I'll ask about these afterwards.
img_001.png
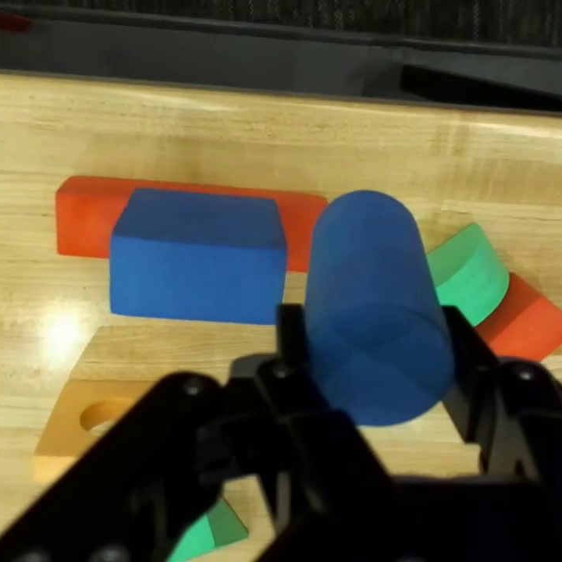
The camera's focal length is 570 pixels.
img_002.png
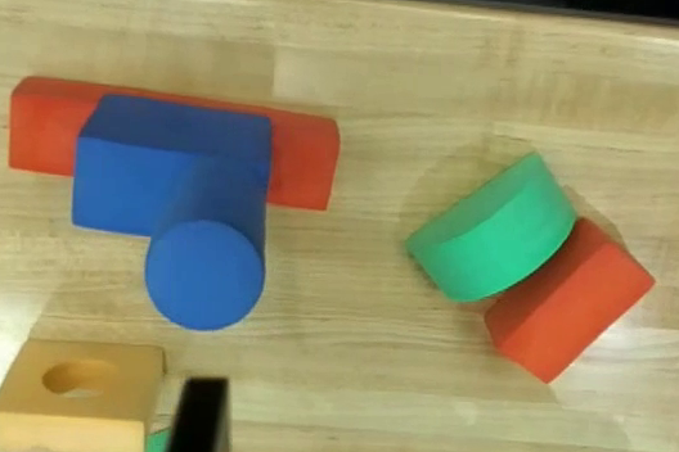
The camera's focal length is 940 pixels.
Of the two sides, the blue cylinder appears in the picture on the left.
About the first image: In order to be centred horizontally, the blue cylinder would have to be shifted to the left.
